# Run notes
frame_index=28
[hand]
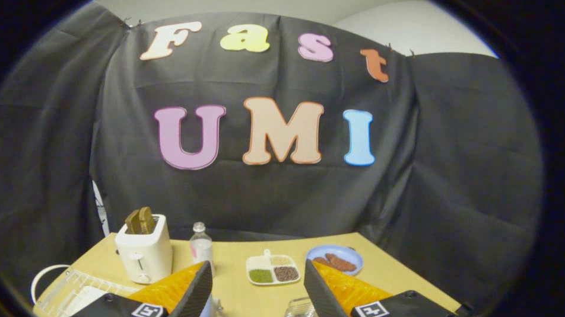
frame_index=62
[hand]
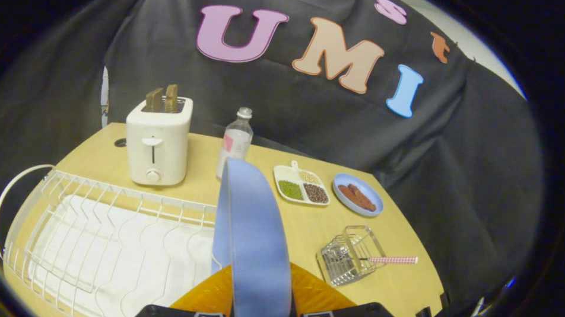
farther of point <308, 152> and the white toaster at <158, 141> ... Point <308, 152>.
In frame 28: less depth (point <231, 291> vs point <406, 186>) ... Point <231, 291>.
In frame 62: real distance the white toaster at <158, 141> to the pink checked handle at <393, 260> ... 18 inches.
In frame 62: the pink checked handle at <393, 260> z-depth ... 9 inches.
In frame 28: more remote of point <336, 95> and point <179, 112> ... Point <336, 95>.
